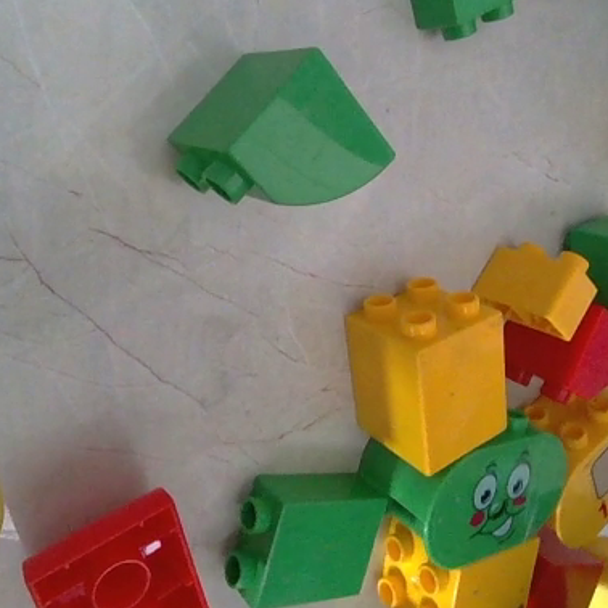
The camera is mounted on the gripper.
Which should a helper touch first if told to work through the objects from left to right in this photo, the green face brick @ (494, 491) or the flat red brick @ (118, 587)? the flat red brick
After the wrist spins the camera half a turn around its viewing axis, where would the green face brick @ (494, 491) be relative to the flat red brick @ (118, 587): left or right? left
